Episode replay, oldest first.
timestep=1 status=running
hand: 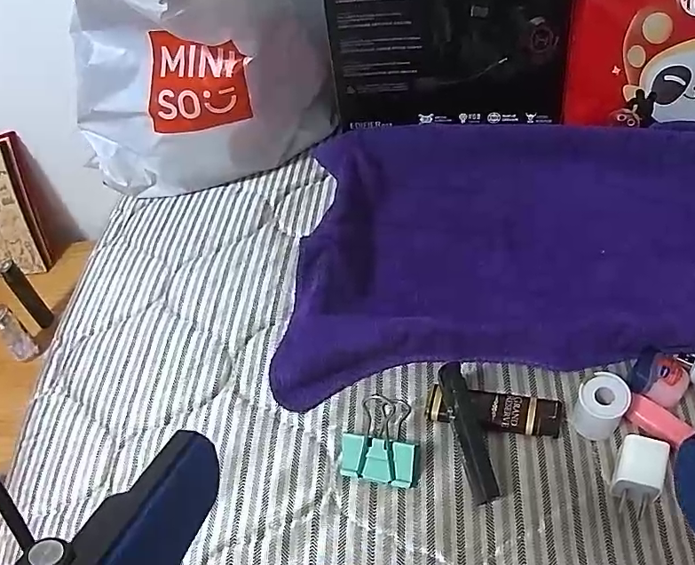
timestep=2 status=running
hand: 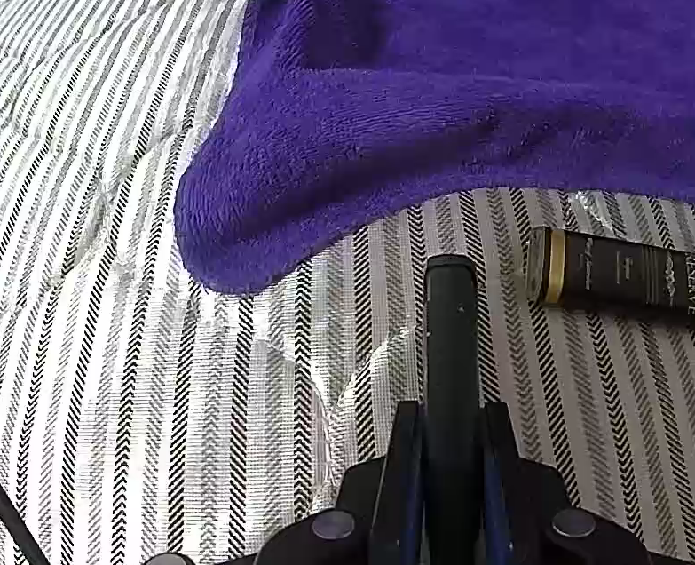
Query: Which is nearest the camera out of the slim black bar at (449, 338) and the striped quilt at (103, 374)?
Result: the slim black bar
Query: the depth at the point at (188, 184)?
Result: roughly 5.6 inches
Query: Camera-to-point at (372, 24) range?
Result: roughly 7.6 inches
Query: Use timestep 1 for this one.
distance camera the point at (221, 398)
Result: roughly 13.7 inches
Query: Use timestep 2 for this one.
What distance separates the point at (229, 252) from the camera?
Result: roughly 5.7 inches
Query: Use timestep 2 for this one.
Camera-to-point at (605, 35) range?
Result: roughly 7.7 inches
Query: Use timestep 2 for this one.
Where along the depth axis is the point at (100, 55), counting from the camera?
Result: roughly 8.4 inches
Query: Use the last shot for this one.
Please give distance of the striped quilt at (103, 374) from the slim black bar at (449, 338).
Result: roughly 3.7 inches
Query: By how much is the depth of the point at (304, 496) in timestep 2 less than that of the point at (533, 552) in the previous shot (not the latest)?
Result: 5.0 inches
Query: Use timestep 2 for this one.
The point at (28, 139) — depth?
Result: roughly 7.6 inches
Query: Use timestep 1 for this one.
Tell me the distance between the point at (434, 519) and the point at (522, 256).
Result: roughly 7.8 inches
